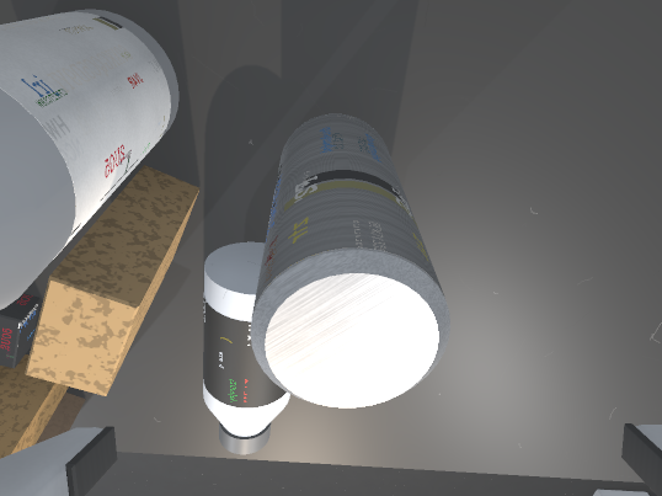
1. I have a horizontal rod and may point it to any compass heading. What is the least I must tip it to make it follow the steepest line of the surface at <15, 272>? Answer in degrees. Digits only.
67
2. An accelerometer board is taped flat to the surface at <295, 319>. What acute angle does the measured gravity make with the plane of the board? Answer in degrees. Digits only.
90
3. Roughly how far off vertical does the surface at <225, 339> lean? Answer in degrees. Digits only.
64
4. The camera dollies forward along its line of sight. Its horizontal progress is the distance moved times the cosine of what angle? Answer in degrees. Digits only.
61
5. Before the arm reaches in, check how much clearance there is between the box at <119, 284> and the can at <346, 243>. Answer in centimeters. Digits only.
4.0
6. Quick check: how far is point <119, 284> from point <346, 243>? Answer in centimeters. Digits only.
8.7
